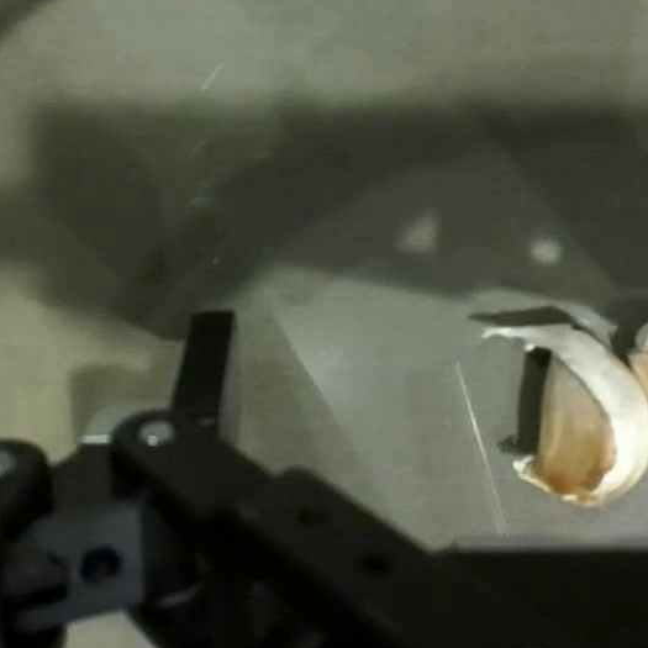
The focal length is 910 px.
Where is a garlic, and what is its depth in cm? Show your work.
Pixel: (585, 468)
Edges: (557, 324), (599, 503)
Size in pixels = √((599 − 557)² + (503 − 324)²) = 184 px
Physical size ≈ 3.8 cm
Distance = focal length × physical size ÷ size in pixels = 910 × 3.8 ÷ 184 = 18.8 cm
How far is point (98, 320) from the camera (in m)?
0.181
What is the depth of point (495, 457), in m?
0.192
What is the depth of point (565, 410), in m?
0.182
